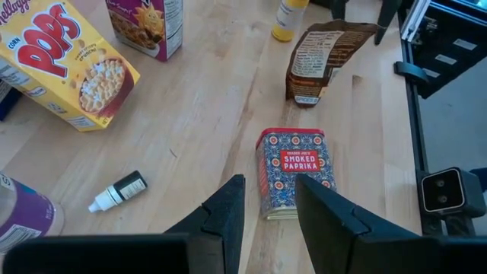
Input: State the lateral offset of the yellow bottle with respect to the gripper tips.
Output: Close to 48 mm to the right.
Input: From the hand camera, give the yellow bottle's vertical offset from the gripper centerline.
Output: Move 97 mm up.
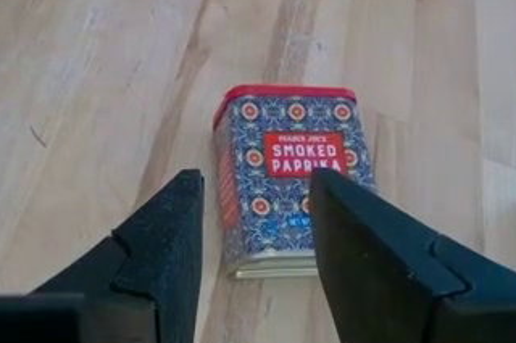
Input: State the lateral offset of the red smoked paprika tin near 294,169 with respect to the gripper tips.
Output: Close to 29 mm to the right.
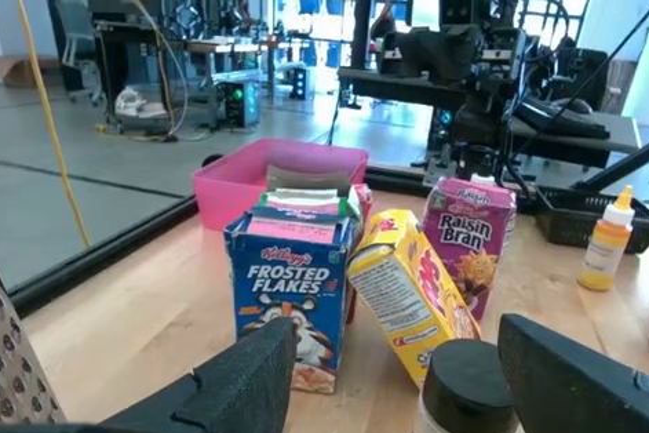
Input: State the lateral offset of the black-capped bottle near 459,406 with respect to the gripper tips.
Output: Close to 32 mm to the right.
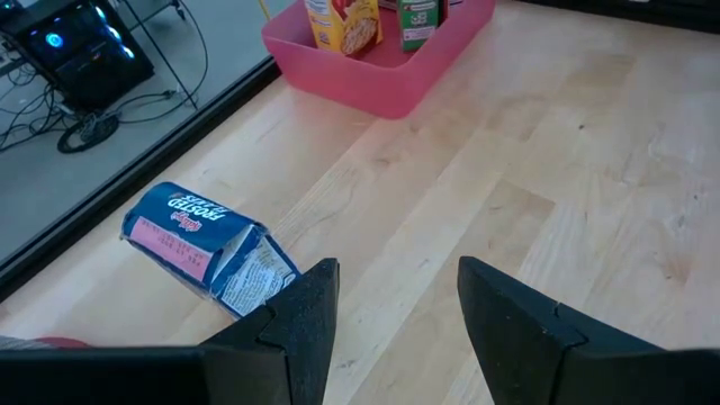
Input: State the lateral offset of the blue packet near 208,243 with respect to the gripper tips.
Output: Close to 82 mm to the left.
